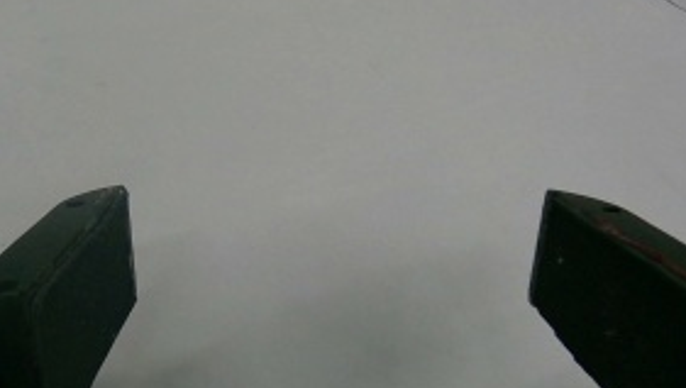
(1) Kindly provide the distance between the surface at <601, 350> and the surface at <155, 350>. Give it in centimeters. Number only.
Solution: 8.7
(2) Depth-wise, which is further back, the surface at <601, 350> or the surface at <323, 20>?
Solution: surface at <323, 20>
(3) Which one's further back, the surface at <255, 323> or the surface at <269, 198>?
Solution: surface at <269, 198>
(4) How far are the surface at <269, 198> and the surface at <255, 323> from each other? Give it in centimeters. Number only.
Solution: 3.7
